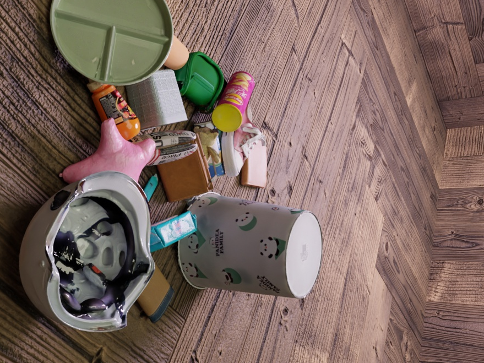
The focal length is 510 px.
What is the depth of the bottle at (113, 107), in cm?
96.5
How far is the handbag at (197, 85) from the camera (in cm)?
117.4
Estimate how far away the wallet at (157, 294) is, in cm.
103.1
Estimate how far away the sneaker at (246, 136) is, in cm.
126.3
